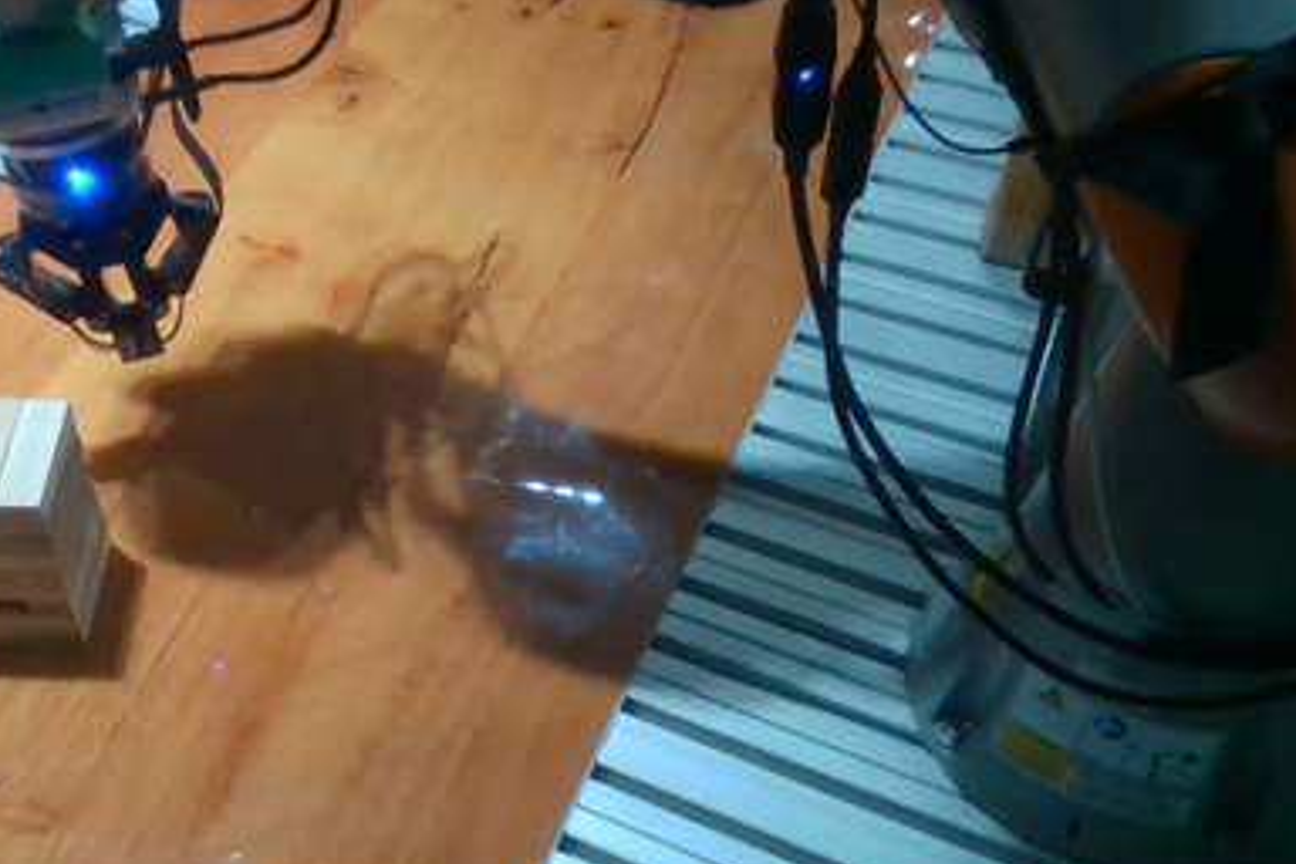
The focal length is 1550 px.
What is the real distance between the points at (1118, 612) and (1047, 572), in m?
0.036
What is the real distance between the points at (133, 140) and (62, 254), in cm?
8.7
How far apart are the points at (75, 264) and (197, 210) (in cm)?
7.5
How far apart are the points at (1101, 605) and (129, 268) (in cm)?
53.9
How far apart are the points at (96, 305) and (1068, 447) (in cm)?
53.3
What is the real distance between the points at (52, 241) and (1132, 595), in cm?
58.1
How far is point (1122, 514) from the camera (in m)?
0.672
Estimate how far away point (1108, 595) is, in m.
0.676
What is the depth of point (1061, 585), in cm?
69.4
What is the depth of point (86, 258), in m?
0.873
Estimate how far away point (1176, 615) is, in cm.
66.1
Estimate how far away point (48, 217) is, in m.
0.833
